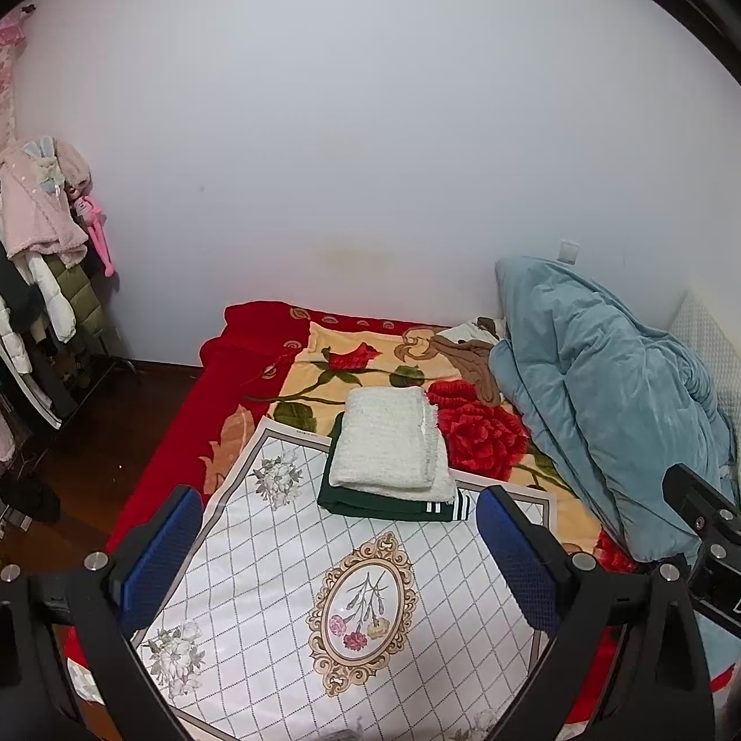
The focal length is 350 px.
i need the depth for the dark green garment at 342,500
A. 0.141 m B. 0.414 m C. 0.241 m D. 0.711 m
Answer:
D
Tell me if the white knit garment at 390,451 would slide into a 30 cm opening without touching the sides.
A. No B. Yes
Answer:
B
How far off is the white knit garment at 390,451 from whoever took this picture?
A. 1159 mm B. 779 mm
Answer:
B
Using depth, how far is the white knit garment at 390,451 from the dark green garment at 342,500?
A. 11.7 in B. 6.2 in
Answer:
B
